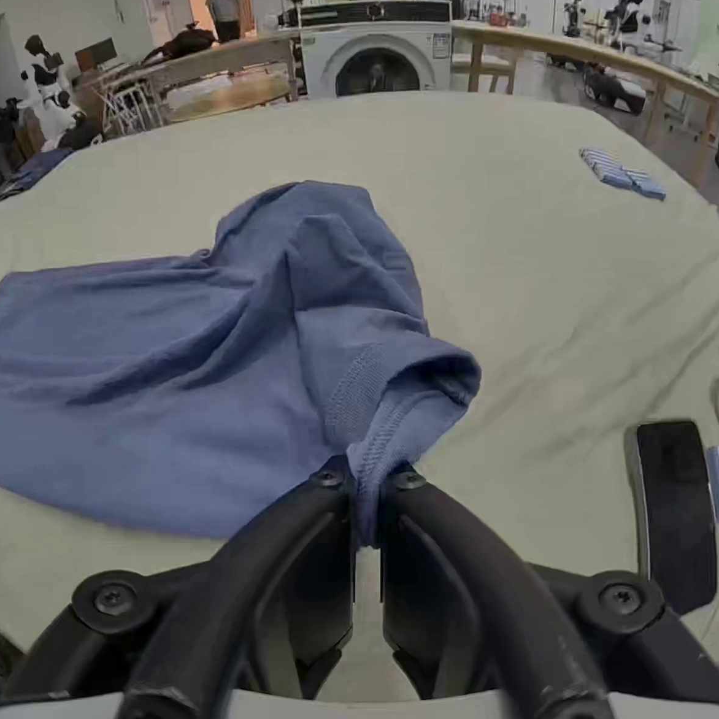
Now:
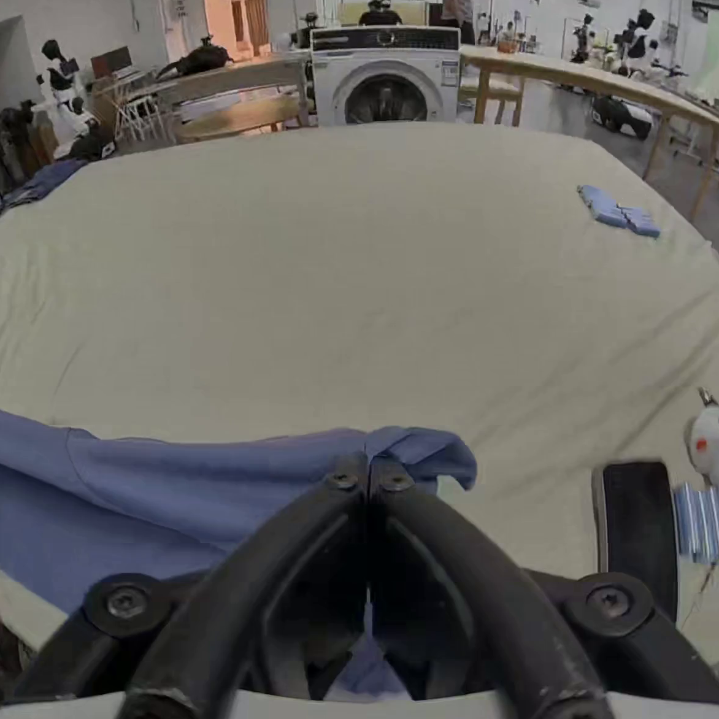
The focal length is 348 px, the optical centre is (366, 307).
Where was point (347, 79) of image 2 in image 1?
[337, 54]
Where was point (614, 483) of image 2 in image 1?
[650, 444]
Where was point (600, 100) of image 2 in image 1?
[593, 76]
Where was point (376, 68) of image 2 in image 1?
[366, 42]
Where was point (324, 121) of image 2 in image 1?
[315, 95]
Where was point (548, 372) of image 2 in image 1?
[569, 330]
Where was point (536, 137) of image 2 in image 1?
[536, 103]
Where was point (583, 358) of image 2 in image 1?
[603, 315]
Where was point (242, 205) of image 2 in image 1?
[235, 176]
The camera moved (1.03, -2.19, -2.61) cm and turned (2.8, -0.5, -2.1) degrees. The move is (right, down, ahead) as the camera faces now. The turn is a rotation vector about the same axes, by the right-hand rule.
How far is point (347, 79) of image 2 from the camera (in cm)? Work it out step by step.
Match in image 1: (337, 54)
Lens distortion: too large to triangulate
Depth by eye ≈ 121.4 cm
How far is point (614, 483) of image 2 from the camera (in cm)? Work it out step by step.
Match in image 1: (650, 444)
Lens distortion: too large to triangulate
Depth by eye ≈ 21.5 cm
